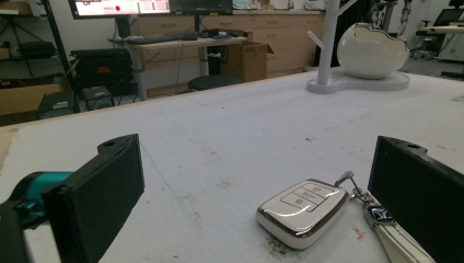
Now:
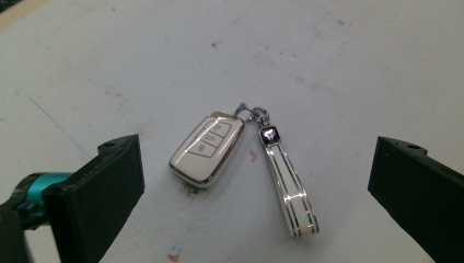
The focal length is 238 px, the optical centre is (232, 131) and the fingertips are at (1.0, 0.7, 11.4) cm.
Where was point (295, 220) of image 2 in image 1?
out of view
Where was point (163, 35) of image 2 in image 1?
[261, 126]
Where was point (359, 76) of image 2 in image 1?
out of view
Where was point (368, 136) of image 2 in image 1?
out of view
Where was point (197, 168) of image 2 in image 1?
[293, 217]
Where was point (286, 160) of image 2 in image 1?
[409, 240]
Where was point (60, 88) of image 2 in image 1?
[165, 139]
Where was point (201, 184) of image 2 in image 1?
[295, 239]
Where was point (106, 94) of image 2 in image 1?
[202, 150]
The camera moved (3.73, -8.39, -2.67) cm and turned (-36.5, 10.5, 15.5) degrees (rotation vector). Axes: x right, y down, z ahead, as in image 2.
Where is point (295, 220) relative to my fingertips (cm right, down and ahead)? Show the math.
In image 1: out of view, so can't triangulate
Depth by eye: about 16.2 cm
Right of the camera = (x - centre x) * depth / focal length = (295 - 232) * 16.2 / 238 = 4.3 cm
Down from the camera = (y - centre y) * depth / focal length = (220 - 131) * 16.2 / 238 = 6.1 cm
From the fingertips = (right, down, depth) - fingertips = (4.3, 6.1, 16.2) - (1.0, 0.7, 11.4) = (3.3, 5.4, 4.8) cm
Would the fingertips close on that exact spot? no
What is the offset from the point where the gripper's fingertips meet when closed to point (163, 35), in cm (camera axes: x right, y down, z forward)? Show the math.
In image 1: (261, 126)
Lens distortion: small
Corrected for the turn = (261, 126) rotated by (36.5, -10.5, -15.5) degrees = (190, -54)
Parallax in y = -54 - 35 = -89 px
Pixels from centre = -54 - 131 = -185 px
Depth = (focal length * move down - pixels from centre * move ahead) / parallax = (238 * (-8.39) - (-185) * (-2.67)) / (-89) = (-1996.82 - 493.95) / (-89) = -2490.77 / (-89) = 28.0 cm
Right of the camera = (x - centre x) * depth / focal length = (163 - 232) * 28.0 / 238 = -8.1 cm
Down from the camera = (y - centre y) * depth / focal length = (35 - 131) * 28.0 / 238 = -11.3 cm
From the fingertips = (right, down, depth) - fingertips = (-8.1, -11.3, 28.0) - (1.0, 0.7, 11.4) = (-9.1, -12.0, 16.6) cm
Would the fingertips close on that exact spot? no
